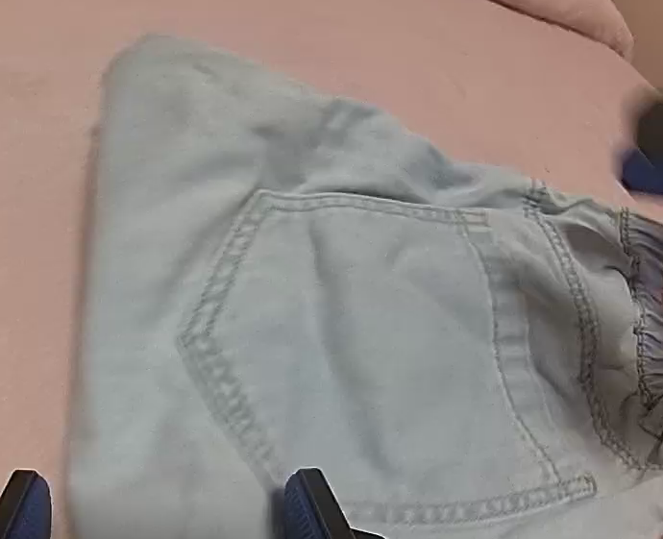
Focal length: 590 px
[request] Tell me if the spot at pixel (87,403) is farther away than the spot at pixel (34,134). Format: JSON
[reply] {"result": false}
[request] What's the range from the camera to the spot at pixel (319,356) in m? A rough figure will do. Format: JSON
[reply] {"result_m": 0.16}
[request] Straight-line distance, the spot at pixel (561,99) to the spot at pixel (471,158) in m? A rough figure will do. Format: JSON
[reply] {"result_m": 0.22}
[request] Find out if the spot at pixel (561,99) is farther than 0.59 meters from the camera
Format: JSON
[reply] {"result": false}
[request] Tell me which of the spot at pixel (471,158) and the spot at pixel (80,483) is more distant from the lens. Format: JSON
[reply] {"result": "spot at pixel (471,158)"}
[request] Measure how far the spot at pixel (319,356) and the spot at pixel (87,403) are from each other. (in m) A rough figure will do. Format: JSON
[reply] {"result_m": 0.06}
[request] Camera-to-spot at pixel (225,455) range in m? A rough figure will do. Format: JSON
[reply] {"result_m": 0.13}
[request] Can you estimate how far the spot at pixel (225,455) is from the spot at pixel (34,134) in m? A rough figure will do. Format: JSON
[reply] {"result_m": 0.14}
